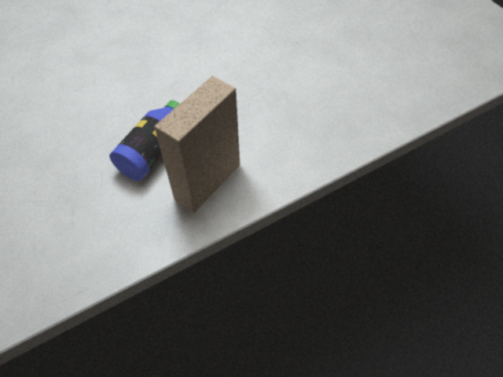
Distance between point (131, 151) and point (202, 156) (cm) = 11
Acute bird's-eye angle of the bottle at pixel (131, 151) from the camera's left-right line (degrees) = 61
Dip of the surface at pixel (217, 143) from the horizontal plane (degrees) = 90
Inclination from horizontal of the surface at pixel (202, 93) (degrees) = 0
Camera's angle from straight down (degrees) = 34
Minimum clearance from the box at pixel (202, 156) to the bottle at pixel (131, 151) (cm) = 5
